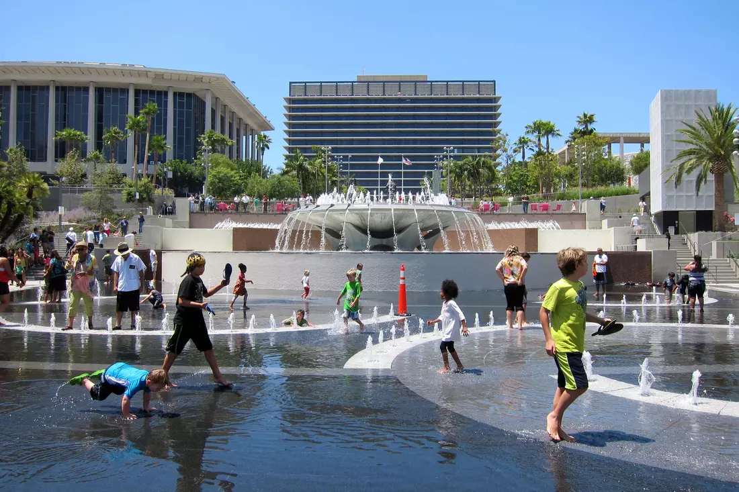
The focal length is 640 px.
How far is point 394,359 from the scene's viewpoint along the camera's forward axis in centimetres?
820

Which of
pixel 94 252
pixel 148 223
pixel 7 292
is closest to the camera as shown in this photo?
pixel 7 292

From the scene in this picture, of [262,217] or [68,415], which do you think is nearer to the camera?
[68,415]

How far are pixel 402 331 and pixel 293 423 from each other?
19.1 feet

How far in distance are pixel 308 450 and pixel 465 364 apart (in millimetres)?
3828

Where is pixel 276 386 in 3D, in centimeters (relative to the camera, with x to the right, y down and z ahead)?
(-97, 146, 660)

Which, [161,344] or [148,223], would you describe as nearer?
[161,344]

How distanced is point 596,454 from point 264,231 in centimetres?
2614

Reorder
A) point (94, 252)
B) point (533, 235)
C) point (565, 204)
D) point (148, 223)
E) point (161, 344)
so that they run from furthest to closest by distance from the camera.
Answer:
point (565, 204), point (148, 223), point (533, 235), point (94, 252), point (161, 344)

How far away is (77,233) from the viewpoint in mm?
39656

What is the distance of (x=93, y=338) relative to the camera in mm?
10055

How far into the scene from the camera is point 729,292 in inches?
866

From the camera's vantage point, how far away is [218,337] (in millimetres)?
10250

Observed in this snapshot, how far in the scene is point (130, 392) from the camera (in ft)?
17.8

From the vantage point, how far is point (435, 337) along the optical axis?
9.96 m

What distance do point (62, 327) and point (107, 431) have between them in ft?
23.4

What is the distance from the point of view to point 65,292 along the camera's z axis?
19.6m

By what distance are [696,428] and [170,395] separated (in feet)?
15.5

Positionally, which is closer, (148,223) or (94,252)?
(94,252)

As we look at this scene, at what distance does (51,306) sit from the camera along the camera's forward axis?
15711 millimetres

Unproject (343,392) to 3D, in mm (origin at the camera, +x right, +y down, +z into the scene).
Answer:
(-258, 1466, 6340)

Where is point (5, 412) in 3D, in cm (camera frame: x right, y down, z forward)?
(-317, 145, 554)

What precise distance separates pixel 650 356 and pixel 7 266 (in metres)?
10.7
